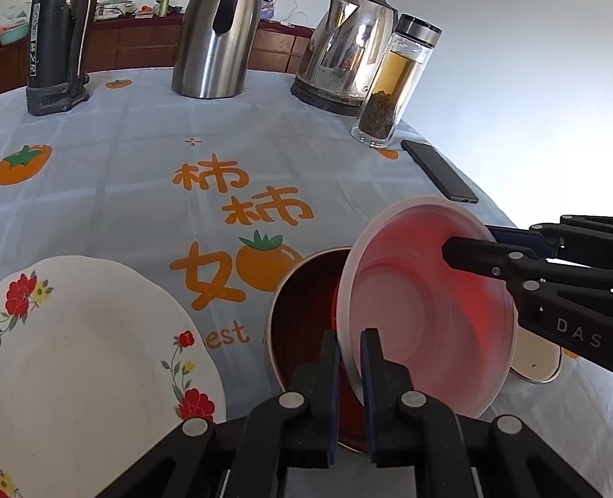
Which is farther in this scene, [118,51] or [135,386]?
[118,51]

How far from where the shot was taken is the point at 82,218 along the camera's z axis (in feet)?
0.732

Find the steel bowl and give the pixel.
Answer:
(303,314)

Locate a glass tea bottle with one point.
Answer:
(393, 81)

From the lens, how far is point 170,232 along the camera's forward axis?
240 mm

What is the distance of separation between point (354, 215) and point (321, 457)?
0.272 m

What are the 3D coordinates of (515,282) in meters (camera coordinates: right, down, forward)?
(0.090, 0.014, 0.113)

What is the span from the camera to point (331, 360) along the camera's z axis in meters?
0.099

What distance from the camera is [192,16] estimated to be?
36.6 cm

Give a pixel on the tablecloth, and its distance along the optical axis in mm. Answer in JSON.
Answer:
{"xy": [140, 193], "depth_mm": 263}

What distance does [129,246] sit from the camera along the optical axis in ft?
0.718

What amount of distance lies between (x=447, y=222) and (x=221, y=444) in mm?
146

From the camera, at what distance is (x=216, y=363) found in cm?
17.7

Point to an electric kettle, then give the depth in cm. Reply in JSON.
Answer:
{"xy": [348, 45], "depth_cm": 47.0}

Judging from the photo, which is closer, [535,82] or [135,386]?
[135,386]

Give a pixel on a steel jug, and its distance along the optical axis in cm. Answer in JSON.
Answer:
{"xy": [222, 25], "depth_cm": 34.5}

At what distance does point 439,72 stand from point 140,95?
194.7cm

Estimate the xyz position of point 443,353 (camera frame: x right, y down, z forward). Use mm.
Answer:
(79, 61, 162)

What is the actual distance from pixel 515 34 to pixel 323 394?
6.437 feet

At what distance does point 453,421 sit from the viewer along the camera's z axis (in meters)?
0.063

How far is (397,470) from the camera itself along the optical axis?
0.489 ft

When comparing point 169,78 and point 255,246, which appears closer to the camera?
point 255,246

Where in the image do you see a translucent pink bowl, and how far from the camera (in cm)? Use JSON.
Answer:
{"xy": [429, 309], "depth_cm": 17.2}
